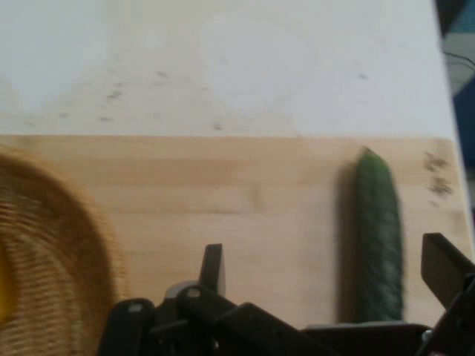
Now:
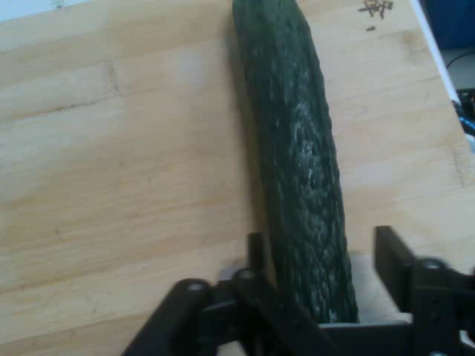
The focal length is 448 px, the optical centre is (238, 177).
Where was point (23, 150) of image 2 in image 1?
[189, 238]
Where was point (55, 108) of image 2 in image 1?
[213, 211]
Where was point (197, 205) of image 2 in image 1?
[304, 303]
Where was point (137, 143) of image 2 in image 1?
[267, 249]
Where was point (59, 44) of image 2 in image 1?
[221, 165]
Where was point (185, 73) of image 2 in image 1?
[305, 205]
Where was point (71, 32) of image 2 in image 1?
[229, 157]
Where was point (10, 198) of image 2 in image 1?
[178, 271]
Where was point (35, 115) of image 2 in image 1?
[199, 213]
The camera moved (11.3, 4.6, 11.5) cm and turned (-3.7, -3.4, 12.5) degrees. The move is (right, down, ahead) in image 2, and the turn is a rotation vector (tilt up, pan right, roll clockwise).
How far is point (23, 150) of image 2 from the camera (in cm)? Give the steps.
Match in image 1: (189, 238)
Lens distortion: small
Without the rotation = (189, 238) rotated by (3.7, 3.4, -12.5) degrees = (227, 215)
Shift in x = 227 − 23 = 204 px
Pixels from centre = 227 − 238 = -11 px
Depth = (focal length × move right − pixels from centre × move ahead) ÷ shift = (448 × 11.3 − (-11) × 11.5) ÷ 204 = (5062.4 − (-126.5)) ÷ 204 = 5188.9 ÷ 204 = 25.4 cm
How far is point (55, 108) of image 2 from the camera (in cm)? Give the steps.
Match in image 1: (213, 211)
Lens distortion: small
Without the rotation = (213, 211) rotated by (3.7, 3.4, -12.5) degrees = (244, 184)
Shift in x = 244 − 55 = 189 px
Pixels from centre = 244 − 238 = 6 px
Depth = (focal length × move right − pixels from centre × move ahead) ÷ shift = (448 × 11.3 − 6 × 11.5) ÷ 189 = (5062.4 − 69) ÷ 189 = 4993.4 ÷ 189 = 26.4 cm
